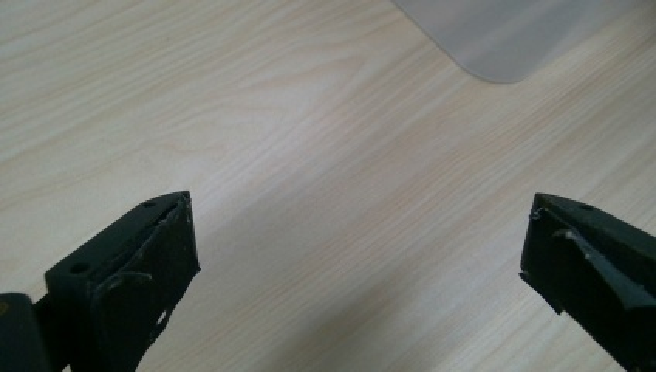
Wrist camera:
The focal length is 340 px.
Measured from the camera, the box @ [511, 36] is 207 millimetres away.
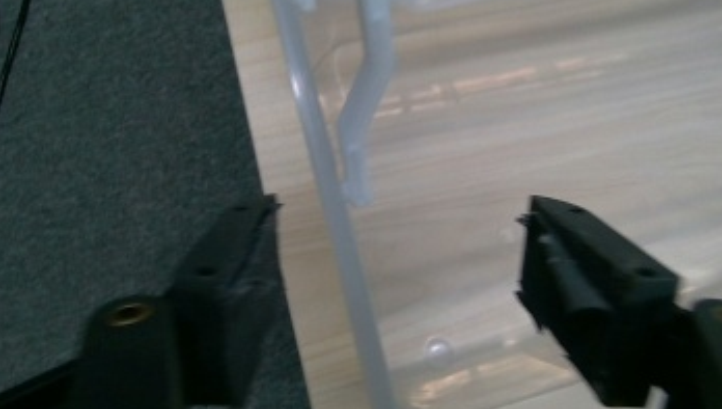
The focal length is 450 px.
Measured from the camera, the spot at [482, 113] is 215 millimetres away.
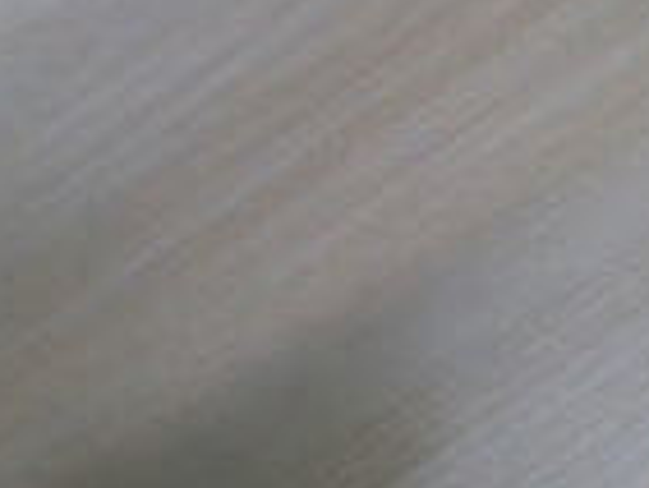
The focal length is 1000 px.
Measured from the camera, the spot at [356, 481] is 141 millimetres away.
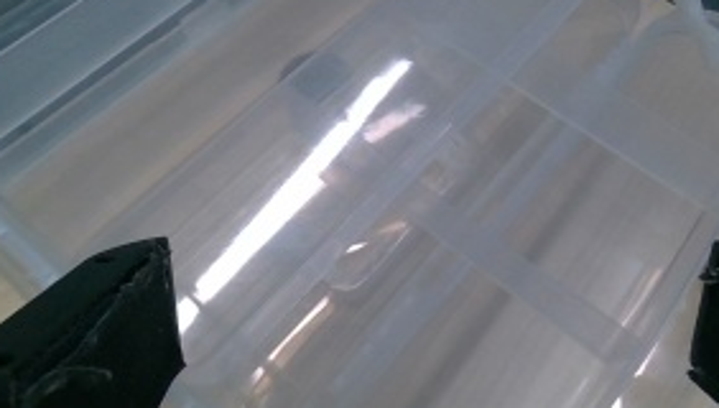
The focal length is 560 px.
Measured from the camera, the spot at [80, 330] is 69 millimetres away.
